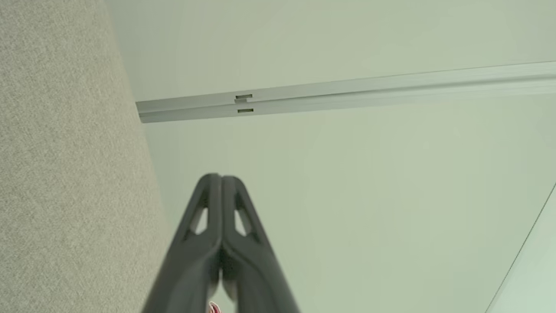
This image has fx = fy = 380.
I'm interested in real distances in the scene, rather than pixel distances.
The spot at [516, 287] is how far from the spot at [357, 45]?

That's roughly 98.8 centimeters.

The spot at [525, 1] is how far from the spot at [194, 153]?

That's roughly 67.2 centimeters.

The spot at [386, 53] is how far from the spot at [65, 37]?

That's roughly 61.5 centimeters.

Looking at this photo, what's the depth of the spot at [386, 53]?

Roughly 74.5 centimeters from the viewpoint.

